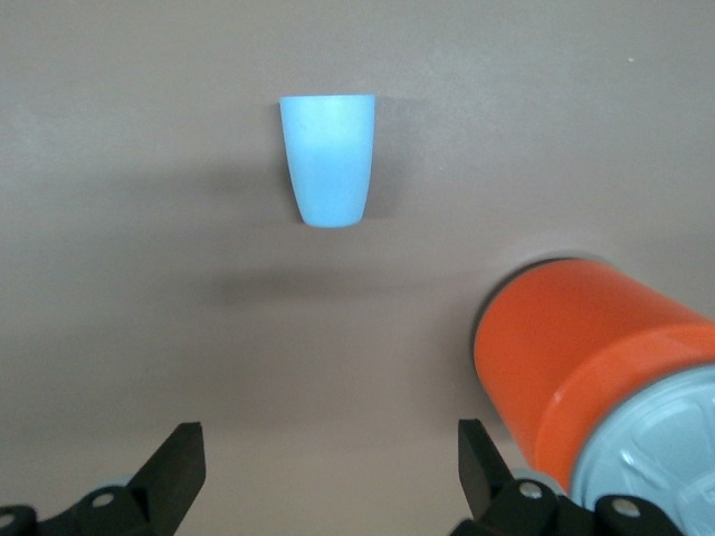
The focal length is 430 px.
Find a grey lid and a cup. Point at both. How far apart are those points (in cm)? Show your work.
Grey lid: pixel (661, 449), depth ≈ 25.4 cm
Cup: pixel (327, 159), depth ≈ 33.8 cm
Offset in the image plane ≈ 28.1 cm
Depth offset = 33.8 - 25.4 = 8.4 cm
Distance = sqrt(offset in the image plane^2 + depth offset^2) = sqrt(28.1^2 + 8.4^2) = 29.3 cm
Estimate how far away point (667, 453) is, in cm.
25.5
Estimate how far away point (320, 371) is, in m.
0.465
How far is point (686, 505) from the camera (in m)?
0.265
